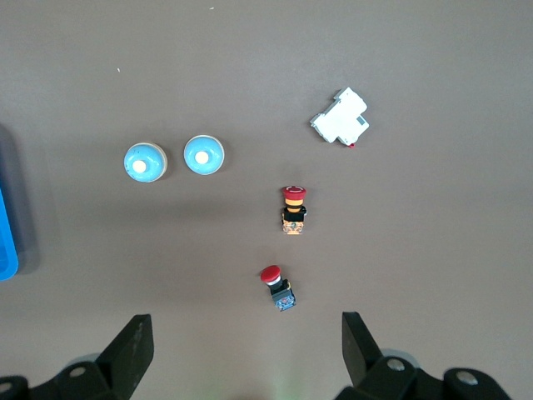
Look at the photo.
Q: In the real world, how wide is the white breaker @ (x=341, y=117) in centimeters?
A: 8.0 centimeters
Q: What is the distance between the camera and the white breaker @ (x=341, y=117) in centimeters?
A: 48.7 centimeters
